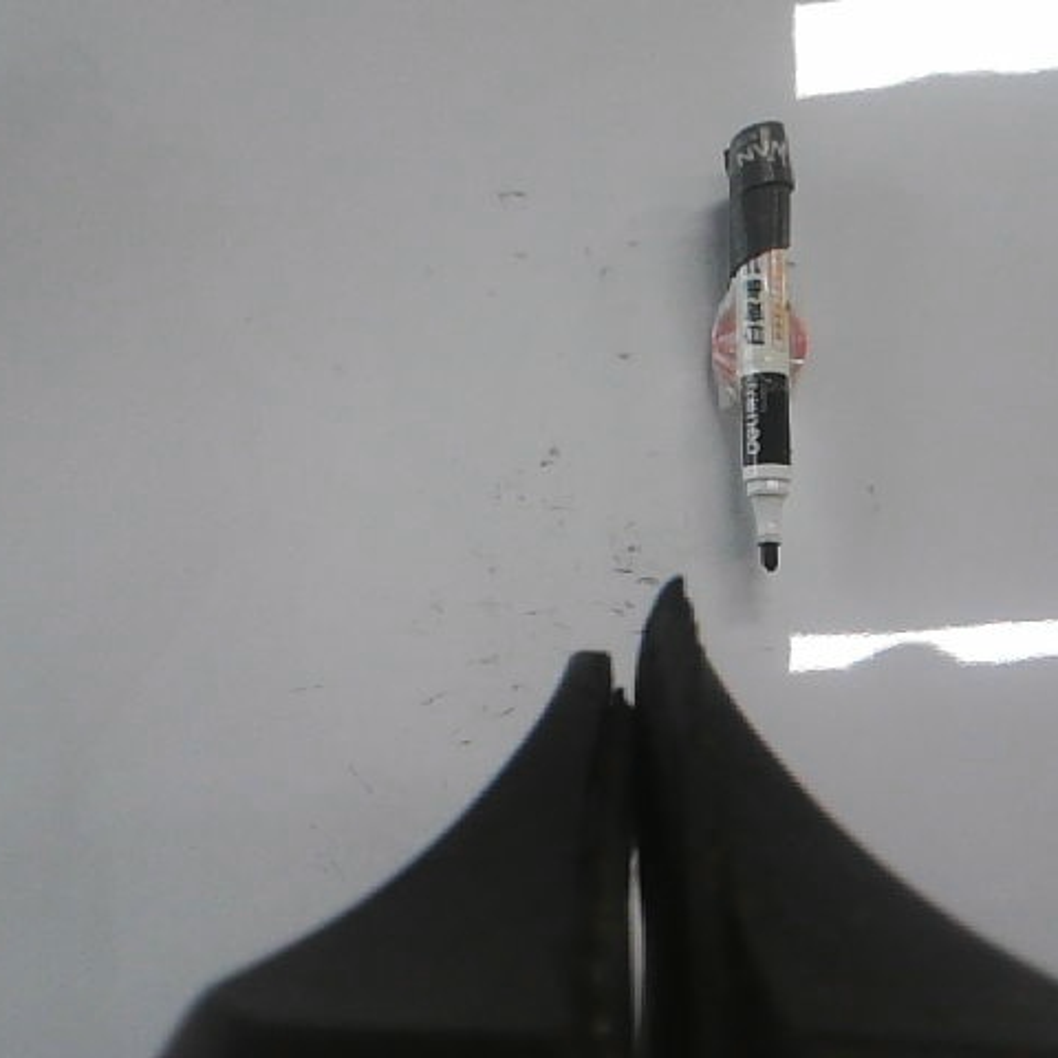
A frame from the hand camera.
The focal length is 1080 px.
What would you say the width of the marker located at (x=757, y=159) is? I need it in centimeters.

1.6

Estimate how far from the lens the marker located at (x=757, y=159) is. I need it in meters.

0.337

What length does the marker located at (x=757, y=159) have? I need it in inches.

5.5

